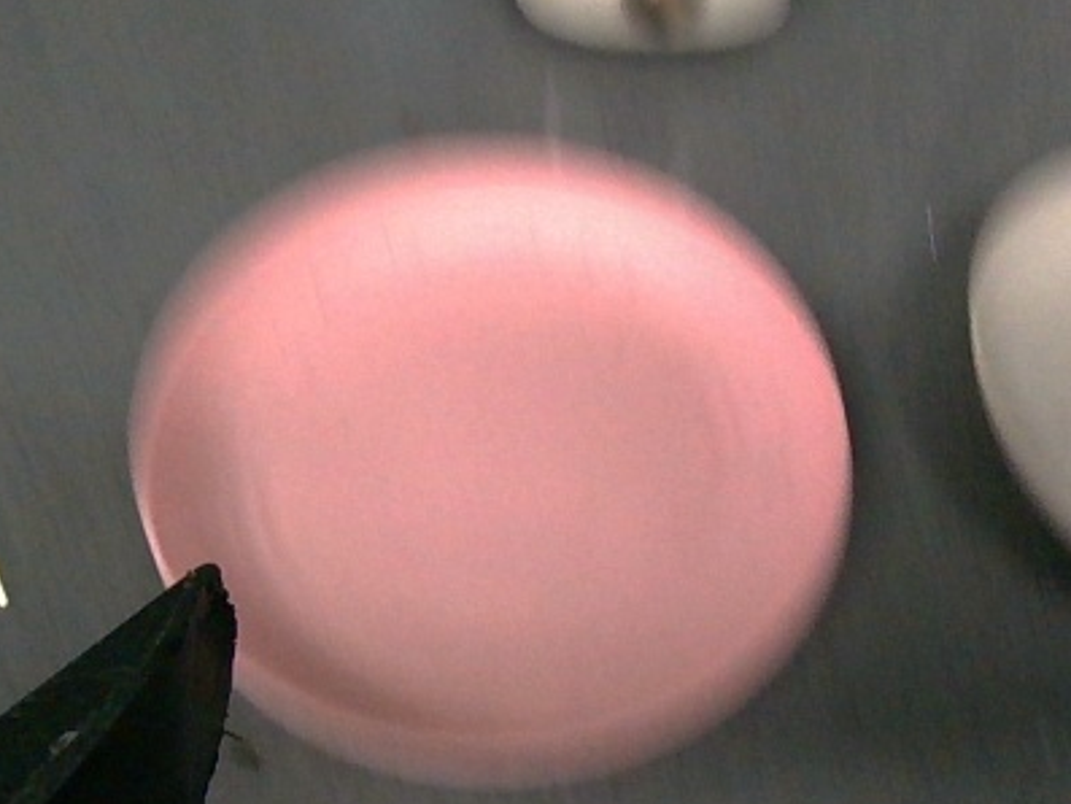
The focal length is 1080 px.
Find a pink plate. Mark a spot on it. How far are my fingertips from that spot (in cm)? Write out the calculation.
Where the fingertips would meet: at (668, 607), depth: about 10.2 cm
Pink plate: at (486, 411), depth: about 38.9 cm
Ahead = object depth - fingertip depth = 38.9 - 10.2 = 28.7 cm
Right of the fingertips: about -4.0 cm
Down from the fingertips: about -1.0 cm
Total distance = sqrt(ahead^2 + right^2 + down^2) = sqrt(28.7^2 + (-4.0)^2 + (-1.0)^2) = 29.0 cm
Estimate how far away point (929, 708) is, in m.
0.330
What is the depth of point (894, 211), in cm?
46.7
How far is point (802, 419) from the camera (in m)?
0.372
